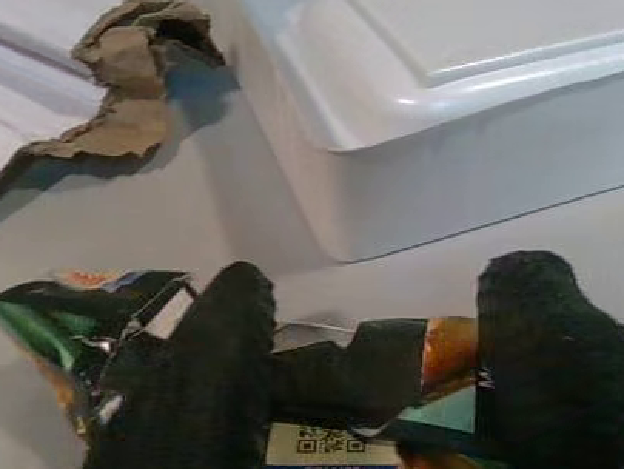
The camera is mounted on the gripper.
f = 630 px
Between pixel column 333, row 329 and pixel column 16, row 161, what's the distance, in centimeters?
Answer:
approx 9.4 cm
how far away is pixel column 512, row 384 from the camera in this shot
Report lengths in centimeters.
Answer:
That's 8.5 cm.
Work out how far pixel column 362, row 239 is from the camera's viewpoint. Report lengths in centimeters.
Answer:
Close to 13.0 cm.
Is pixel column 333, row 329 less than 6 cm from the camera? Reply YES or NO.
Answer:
NO
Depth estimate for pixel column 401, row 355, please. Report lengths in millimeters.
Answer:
Approximately 100 mm.
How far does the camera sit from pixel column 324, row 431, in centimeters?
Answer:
Estimated at 9.4 cm.
